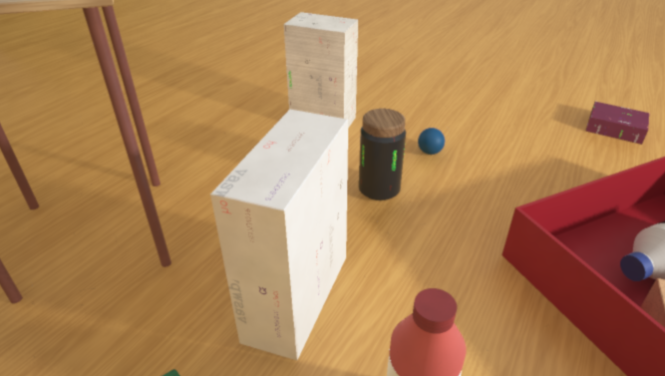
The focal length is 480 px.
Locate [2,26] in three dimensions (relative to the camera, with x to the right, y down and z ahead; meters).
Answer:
(-0.810, -0.397, 1.244)

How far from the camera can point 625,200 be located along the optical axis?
0.637 metres

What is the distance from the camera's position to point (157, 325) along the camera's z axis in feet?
1.662

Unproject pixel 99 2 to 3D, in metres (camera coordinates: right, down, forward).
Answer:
(-0.180, -0.143, 0.387)

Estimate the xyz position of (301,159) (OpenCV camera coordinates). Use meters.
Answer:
(-0.026, -0.024, 0.414)

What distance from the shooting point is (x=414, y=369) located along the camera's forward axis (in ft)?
1.119

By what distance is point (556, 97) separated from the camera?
3.074 feet

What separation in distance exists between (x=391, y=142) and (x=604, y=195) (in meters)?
0.284

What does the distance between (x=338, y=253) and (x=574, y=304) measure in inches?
10.06

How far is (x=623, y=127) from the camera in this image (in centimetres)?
79.2

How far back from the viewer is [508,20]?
1.324m

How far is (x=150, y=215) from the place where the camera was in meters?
0.528

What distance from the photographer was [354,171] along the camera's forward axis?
73.2cm

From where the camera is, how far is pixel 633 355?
0.436 metres
